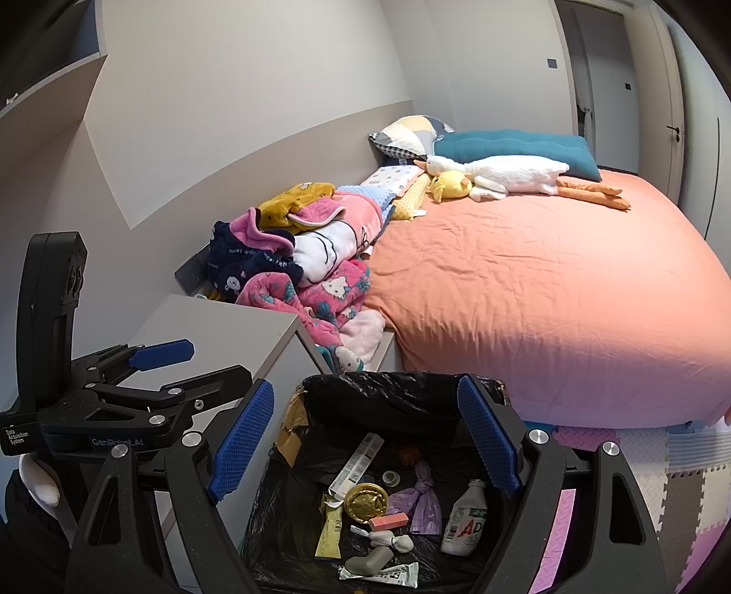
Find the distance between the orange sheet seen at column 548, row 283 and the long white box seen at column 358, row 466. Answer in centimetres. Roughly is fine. 69cm
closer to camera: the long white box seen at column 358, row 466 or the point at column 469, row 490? The point at column 469, row 490
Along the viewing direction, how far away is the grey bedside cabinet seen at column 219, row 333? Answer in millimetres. 432mm
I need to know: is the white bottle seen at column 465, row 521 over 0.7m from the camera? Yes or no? No
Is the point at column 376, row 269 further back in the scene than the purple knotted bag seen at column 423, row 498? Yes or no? Yes
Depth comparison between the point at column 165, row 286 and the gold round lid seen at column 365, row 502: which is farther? The point at column 165, row 286
